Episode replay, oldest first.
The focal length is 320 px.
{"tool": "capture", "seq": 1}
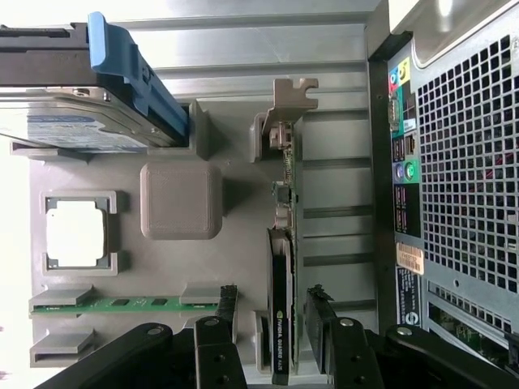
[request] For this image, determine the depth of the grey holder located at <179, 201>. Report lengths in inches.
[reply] 4.6
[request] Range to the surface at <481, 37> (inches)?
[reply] 5.8
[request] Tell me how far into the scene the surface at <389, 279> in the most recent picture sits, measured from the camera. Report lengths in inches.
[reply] 9.8
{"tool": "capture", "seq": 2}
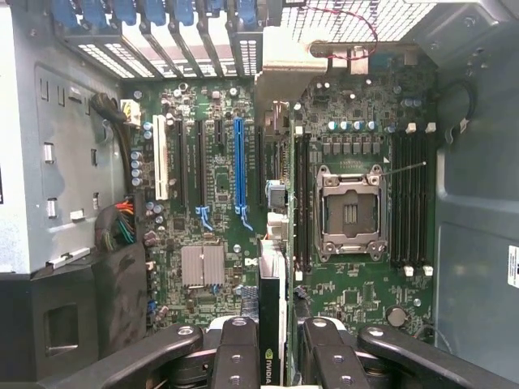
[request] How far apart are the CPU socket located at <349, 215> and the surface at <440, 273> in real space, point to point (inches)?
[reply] 4.4
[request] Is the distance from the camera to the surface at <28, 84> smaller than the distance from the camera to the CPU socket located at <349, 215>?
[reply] Yes.
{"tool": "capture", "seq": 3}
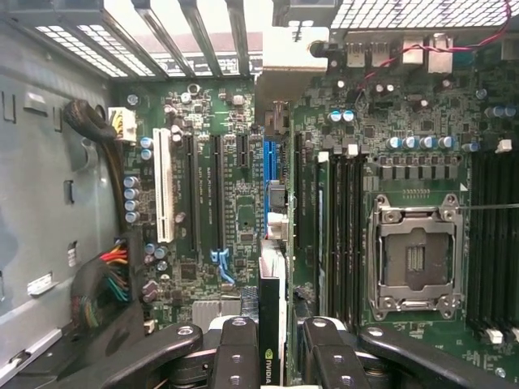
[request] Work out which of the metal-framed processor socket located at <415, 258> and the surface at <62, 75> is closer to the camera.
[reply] surface at <62, 75>
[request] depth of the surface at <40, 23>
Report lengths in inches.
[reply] 5.8
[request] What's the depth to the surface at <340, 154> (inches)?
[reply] 9.1
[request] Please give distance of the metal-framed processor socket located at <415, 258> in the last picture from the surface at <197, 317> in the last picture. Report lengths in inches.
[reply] 7.1
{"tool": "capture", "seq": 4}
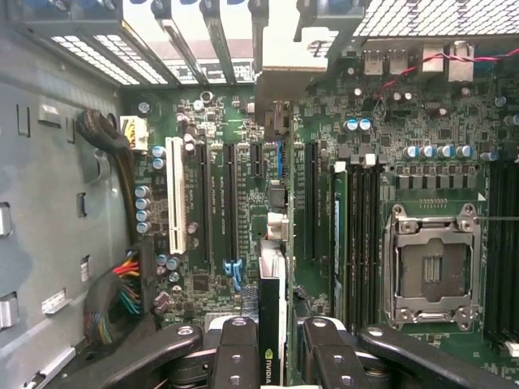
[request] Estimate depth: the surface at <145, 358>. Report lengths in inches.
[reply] 3.3
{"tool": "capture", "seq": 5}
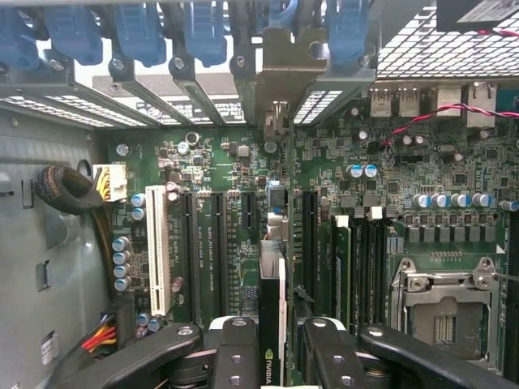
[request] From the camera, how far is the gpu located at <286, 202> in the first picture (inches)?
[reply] 7.5
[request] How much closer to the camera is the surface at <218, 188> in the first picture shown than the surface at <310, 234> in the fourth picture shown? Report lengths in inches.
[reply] 4.8
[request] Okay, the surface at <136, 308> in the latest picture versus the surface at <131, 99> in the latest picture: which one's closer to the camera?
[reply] surface at <131, 99> in the latest picture
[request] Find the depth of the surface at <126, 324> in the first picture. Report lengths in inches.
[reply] 10.0
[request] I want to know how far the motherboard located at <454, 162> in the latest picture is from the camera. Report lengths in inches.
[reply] 8.3
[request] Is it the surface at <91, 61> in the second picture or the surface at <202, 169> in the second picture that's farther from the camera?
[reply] surface at <202, 169> in the second picture
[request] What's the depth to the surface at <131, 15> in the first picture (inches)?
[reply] 10.1
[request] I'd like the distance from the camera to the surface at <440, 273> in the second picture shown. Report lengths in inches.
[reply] 13.1
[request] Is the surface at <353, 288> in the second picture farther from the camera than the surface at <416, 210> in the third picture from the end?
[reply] Yes.
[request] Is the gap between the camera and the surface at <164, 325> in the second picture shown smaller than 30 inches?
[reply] Yes.
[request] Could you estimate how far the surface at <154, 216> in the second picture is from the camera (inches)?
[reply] 13.3
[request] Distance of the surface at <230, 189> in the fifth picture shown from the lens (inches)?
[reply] 8.6
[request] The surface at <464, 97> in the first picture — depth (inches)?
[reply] 6.4
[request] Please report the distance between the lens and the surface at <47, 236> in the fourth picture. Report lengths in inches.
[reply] 6.2
